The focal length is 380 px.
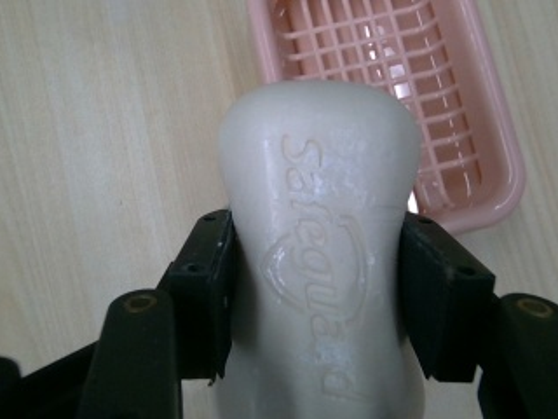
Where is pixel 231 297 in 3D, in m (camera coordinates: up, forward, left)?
(-0.018, 0.080, 0.010)

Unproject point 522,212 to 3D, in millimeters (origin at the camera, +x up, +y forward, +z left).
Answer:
(-1, 169, -109)

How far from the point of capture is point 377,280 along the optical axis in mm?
73

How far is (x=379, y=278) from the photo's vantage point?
73 millimetres

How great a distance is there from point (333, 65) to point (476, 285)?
12.6 cm

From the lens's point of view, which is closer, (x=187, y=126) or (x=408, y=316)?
(x=408, y=316)

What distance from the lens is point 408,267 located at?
0.079m

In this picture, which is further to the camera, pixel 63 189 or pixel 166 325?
pixel 63 189

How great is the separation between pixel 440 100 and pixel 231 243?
12.0 centimetres

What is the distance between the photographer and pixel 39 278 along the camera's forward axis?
0.167 m

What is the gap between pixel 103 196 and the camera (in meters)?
0.170

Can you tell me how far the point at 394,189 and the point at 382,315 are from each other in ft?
0.082

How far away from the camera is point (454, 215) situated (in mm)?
136

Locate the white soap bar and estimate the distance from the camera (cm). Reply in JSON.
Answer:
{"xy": [321, 254], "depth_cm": 7.2}

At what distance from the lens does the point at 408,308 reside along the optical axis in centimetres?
7.9

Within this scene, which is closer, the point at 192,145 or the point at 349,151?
the point at 349,151

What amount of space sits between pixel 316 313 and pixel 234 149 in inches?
1.47

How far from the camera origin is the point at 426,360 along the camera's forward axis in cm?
7.3
